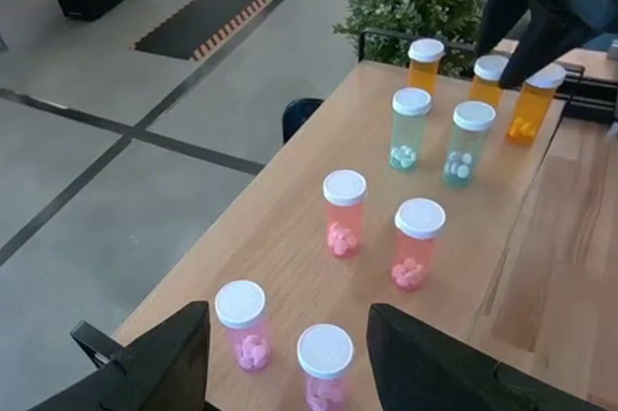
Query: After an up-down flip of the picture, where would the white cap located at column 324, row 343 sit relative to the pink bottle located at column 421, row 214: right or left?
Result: left
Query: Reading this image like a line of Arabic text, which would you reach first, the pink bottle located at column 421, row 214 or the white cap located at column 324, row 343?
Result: the pink bottle
